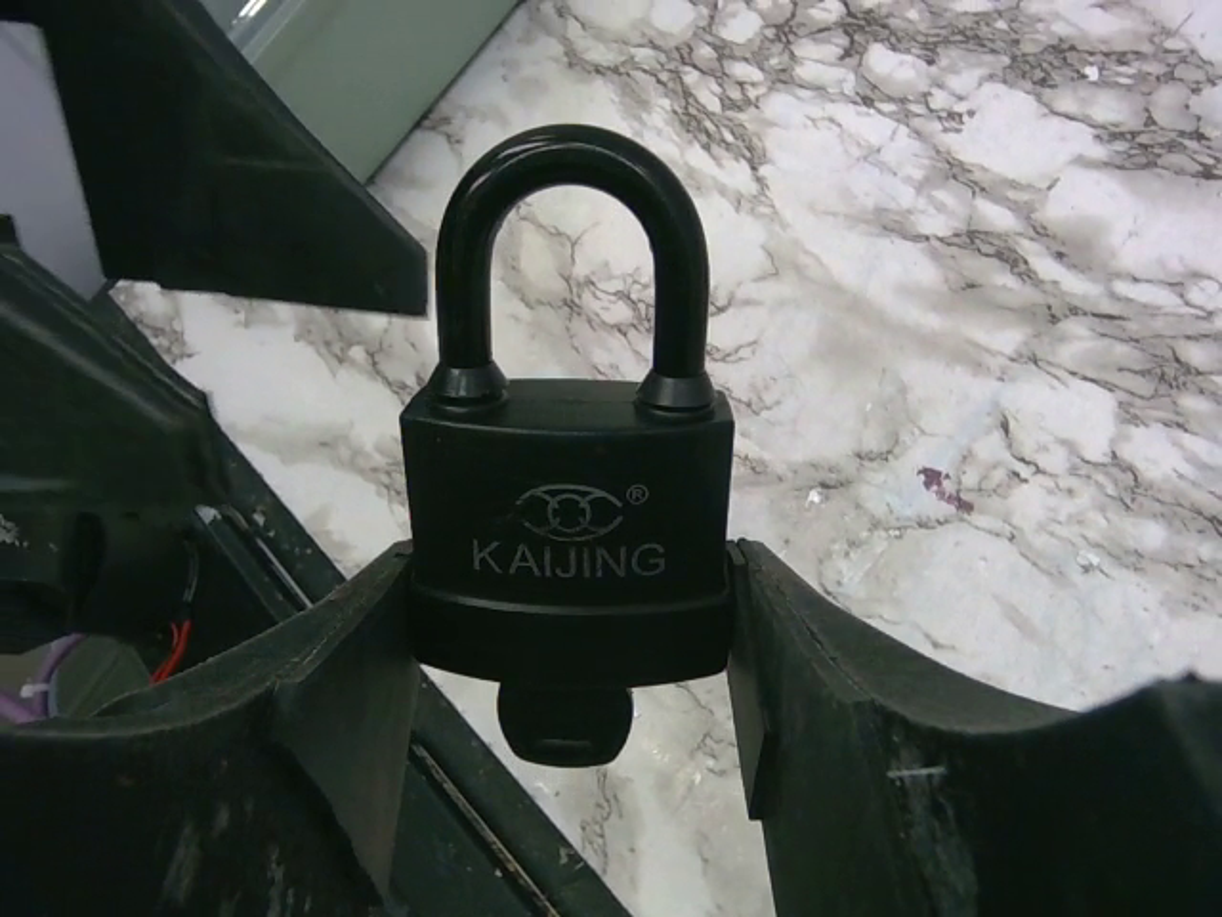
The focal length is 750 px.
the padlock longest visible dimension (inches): 3.4
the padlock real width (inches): 2.0
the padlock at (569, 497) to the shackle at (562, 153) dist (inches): 1.9
